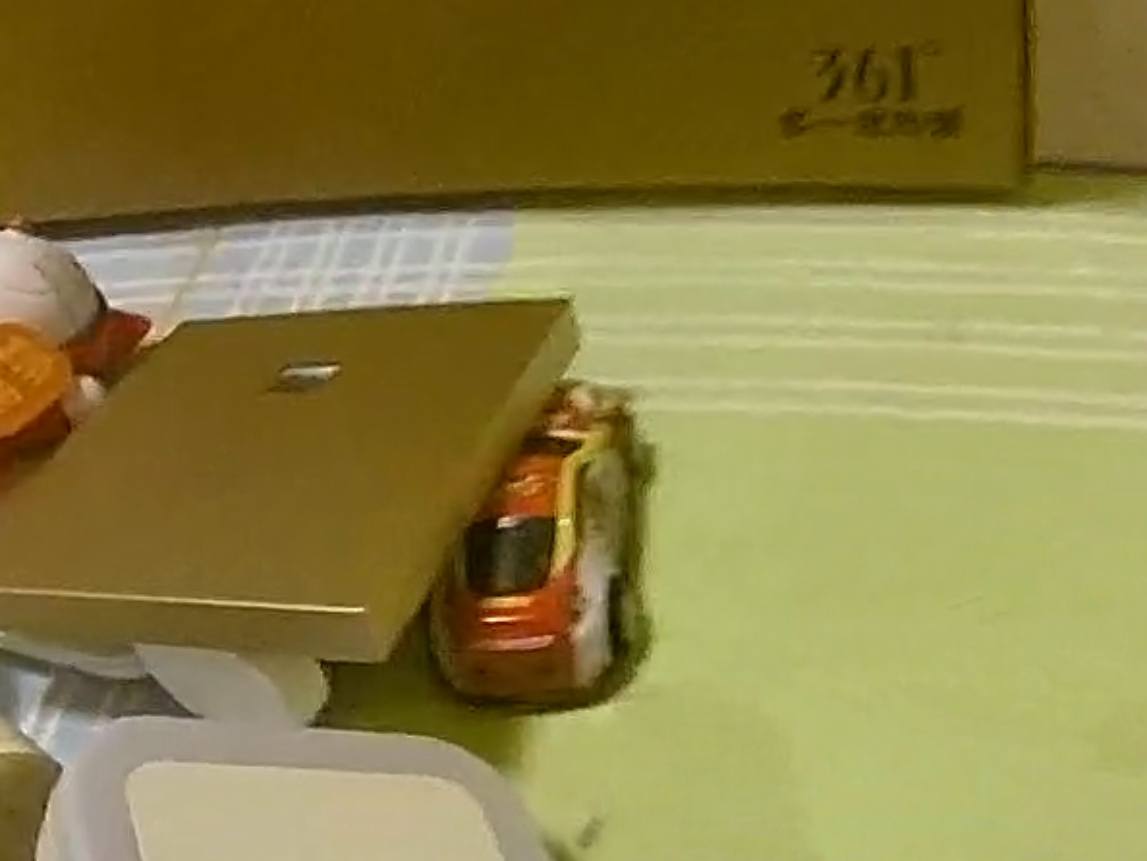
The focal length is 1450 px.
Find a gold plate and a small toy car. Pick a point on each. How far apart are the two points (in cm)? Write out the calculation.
Gold plate: pixel (279, 481), depth ≈ 22.5 cm
Small toy car: pixel (535, 603), depth ≈ 21.1 cm
Difference in the image plane ≈ 4.3 cm
Depth difference = 22.5 - 21.1 = 1.4 cm
Total distance = √(difference in the image plane² + depth difference²) = √(4.3² + 1.4²) = 4.5 cm
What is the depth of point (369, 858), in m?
0.170
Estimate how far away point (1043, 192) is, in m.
0.259
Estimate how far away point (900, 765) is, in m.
0.196
